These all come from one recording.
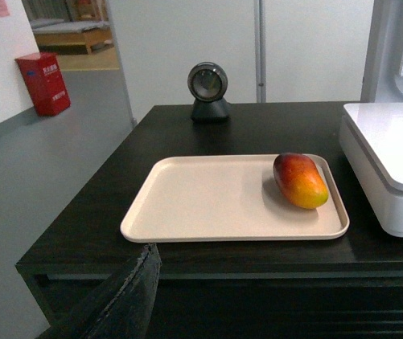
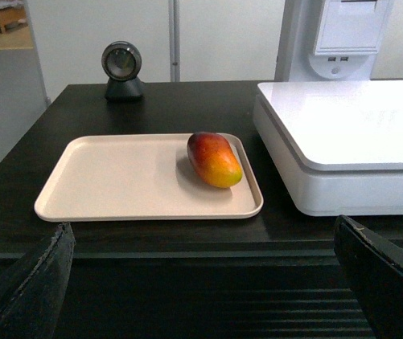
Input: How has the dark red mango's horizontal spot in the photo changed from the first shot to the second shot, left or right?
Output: left
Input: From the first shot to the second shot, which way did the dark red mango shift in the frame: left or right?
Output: left
